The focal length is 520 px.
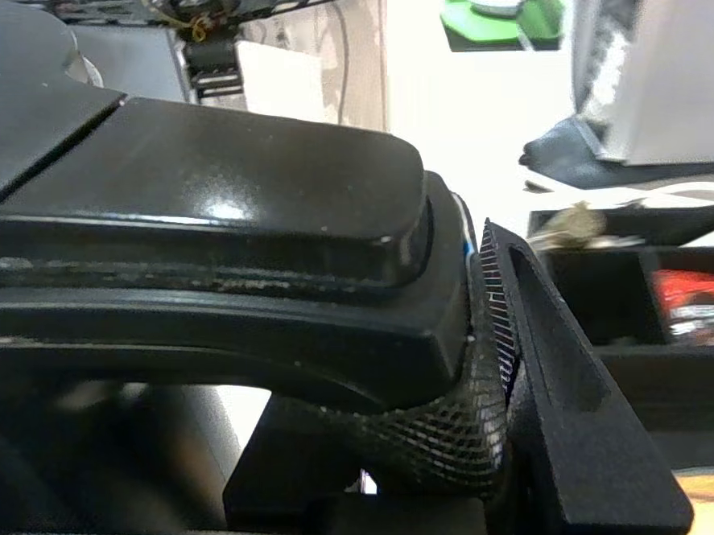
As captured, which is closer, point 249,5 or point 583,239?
point 583,239

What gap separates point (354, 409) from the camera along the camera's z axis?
2.45 inches

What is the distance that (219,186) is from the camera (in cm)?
6.2

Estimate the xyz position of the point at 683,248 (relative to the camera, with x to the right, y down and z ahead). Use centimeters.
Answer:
(24.4, -1.4, 36.9)

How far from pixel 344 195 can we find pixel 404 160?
1.4cm

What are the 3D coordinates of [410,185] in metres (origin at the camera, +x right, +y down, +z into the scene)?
(0.007, -0.011, 0.068)

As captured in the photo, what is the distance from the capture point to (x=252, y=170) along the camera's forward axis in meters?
0.066

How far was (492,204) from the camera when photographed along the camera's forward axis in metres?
0.607

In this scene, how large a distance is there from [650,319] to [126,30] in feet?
4.502

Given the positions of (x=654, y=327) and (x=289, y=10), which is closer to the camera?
(x=654, y=327)

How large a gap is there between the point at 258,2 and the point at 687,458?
140.9 cm

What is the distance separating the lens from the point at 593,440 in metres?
0.066

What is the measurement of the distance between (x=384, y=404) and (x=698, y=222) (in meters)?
0.415

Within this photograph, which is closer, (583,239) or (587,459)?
(587,459)

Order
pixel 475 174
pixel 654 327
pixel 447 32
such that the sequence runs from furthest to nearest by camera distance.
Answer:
pixel 447 32
pixel 475 174
pixel 654 327

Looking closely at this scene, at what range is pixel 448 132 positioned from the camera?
0.757 m

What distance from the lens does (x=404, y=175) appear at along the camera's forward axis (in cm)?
6.9

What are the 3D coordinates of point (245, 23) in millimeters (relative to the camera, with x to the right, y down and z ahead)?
(-296, -648, 1385)

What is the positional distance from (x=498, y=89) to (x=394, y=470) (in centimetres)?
85.3

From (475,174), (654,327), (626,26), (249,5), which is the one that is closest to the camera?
(654,327)

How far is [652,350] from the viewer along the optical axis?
322 millimetres

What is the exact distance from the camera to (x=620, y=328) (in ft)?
1.246
